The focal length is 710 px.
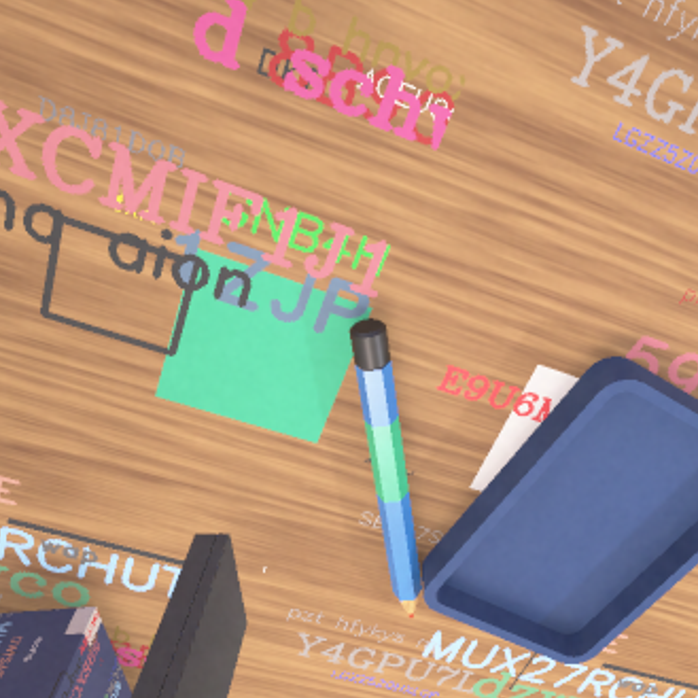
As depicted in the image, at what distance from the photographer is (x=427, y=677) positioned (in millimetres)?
277

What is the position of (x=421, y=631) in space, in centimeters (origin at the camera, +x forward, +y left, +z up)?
(26.4, -2.7, -10.5)

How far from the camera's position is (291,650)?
0.272m

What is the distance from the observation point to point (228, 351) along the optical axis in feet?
0.683

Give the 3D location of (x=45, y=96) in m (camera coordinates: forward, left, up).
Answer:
(0.176, 0.071, 0.059)

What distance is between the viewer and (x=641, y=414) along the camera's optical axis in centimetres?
20.8

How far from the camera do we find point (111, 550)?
0.818 ft

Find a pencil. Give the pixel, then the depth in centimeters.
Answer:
(387, 457), 21.2 centimeters

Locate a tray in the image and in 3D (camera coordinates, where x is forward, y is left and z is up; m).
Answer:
[599,514], at (0.228, -0.083, -0.055)

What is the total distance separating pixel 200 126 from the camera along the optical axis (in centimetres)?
17.7

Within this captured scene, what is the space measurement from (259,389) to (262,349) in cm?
1.4

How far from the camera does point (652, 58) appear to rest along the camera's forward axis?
0.530ft

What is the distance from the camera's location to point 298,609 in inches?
10.26
